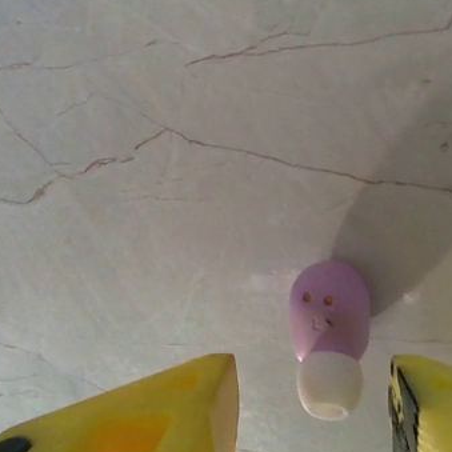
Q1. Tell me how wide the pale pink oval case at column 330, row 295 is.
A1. approx. 1.4 centimeters

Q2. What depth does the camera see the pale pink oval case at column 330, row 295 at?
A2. approx. 9.5 centimeters

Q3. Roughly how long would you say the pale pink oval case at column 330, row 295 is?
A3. approx. 2.8 centimeters

